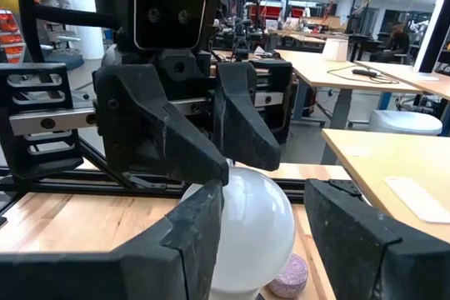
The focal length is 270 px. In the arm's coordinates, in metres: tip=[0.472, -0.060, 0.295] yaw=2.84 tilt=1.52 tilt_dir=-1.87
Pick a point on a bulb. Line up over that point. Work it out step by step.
Bulb: at (252, 225)
Spot straight below the gripper: (261, 223)
Offset right in the picture ≈ -0.004 m
Offset up in the picture ≈ 0.000 m
Picture right, in the arm's axes = (cos(yaw), sin(yaw)) = (cos(2.84), sin(2.84)) = (-0.955, 0.297)
Picture up, in the arm's axes = (-sin(yaw), cos(yaw)) = (-0.297, -0.955)
Move = offset right * picture right + offset up * picture up = -0.004 * (-0.955, 0.297) + 0.000 * (-0.297, -0.955) = (0.004, -0.001) m
Goal = tip + move = (0.472, -0.060) + (0.004, -0.001) = (0.476, -0.061) m
Length of the move = sqrt(0.004^2 + (-0.001)^2) = 0.004 m
Lined up before the move (within 0.02 m)? 0.004 < 0.02, so yes
